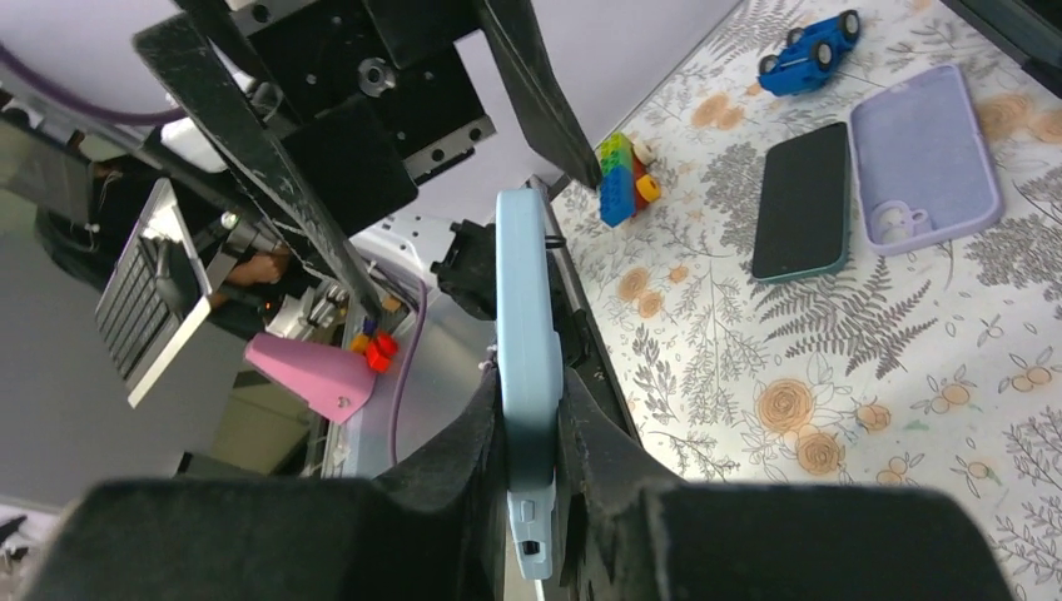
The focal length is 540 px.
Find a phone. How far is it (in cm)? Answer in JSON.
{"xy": [802, 226], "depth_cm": 42.2}
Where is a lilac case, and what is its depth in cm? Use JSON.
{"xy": [931, 200], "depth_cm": 36.0}
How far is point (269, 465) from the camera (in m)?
3.368
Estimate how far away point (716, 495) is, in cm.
3.3
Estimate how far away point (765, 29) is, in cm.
59.3
